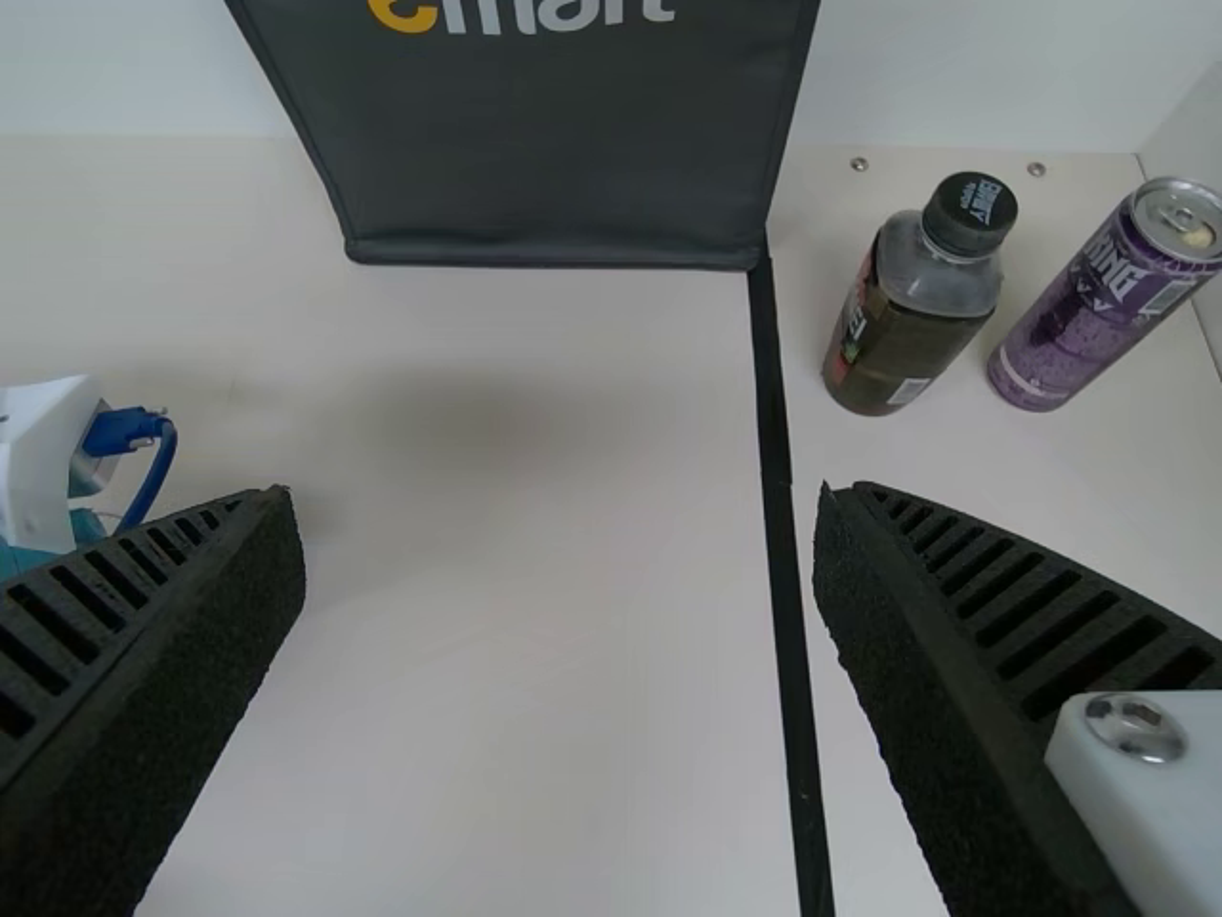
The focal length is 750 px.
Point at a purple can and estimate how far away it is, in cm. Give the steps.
Position in the image: (1108, 295)
Edges: (1075, 256), (1145, 335)
Size in pixels = sqrt((1145 - 1075)^2 + (335 - 256)^2) = 106 px
Physical size: about 5.7 cm
Distance = focal length * physical size / size in pixels = 750 * 5.7 / 106 = 40.3 cm
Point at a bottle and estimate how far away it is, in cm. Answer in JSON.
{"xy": [911, 306], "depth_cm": 38.9}
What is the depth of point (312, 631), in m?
0.429
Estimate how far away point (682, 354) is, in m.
0.515
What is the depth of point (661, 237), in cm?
52.7
